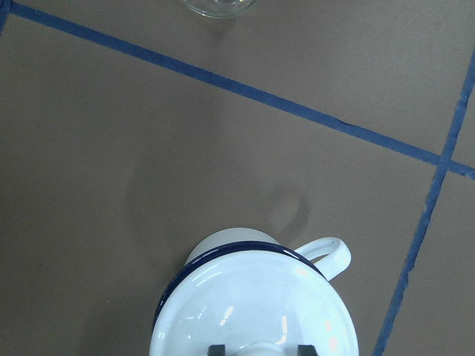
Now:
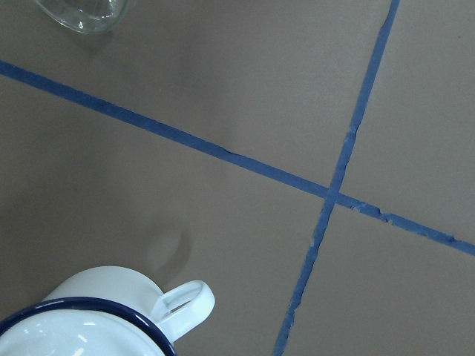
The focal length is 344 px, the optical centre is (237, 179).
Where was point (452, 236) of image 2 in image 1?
out of view
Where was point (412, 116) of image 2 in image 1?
out of view
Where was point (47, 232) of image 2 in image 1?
[186, 197]
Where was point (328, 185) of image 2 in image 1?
[440, 153]
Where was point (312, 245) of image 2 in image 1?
[425, 210]
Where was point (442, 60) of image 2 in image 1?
out of view
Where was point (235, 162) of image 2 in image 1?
[349, 132]
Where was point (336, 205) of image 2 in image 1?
[448, 172]
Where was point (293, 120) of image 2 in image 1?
[404, 90]
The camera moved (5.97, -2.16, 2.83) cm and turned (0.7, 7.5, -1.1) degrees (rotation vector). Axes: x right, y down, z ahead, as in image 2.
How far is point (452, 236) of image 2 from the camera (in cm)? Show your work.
Match in image 1: out of view, so can't triangulate
Depth by eye ≈ 31.6 cm
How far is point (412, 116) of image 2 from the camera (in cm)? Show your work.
Match in image 1: out of view, so can't triangulate
Depth by eye ≈ 30.8 cm
